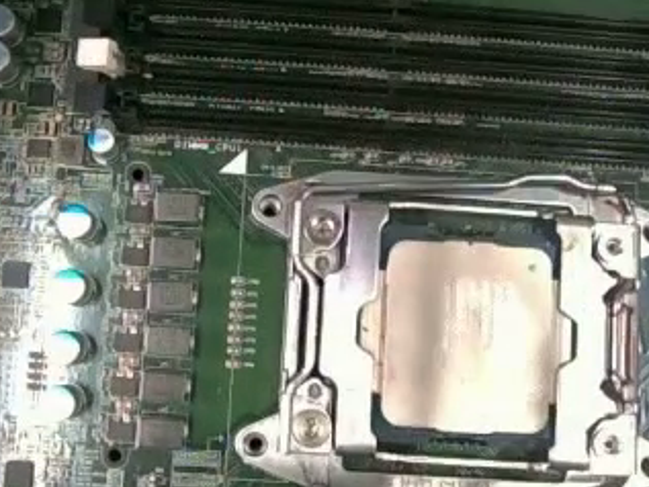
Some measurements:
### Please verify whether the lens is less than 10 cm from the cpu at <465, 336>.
nope

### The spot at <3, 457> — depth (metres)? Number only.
0.186

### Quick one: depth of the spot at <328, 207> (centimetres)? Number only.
19.5

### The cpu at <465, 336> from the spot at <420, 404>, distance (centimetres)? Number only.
1.9

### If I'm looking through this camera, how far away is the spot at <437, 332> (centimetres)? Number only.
18.9

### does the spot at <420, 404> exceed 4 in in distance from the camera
yep

